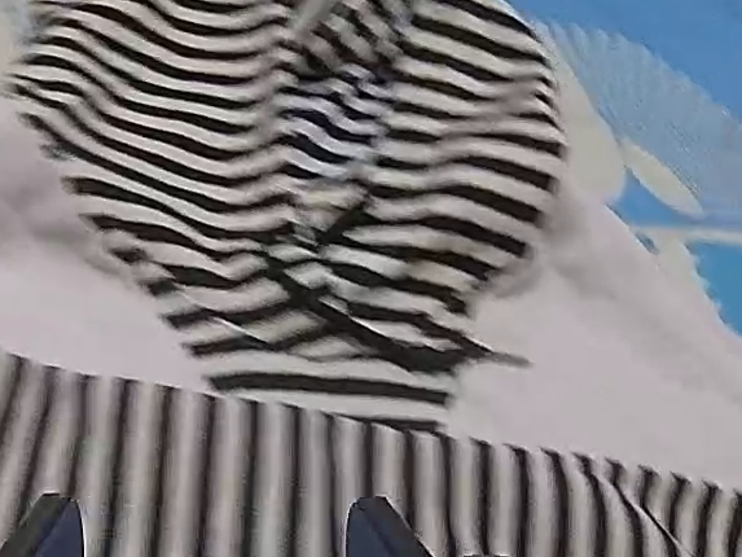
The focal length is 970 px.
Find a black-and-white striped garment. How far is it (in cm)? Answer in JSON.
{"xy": [293, 112], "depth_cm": 44.3}
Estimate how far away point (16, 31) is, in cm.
47.4
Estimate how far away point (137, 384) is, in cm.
35.3
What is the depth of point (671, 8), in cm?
60.3
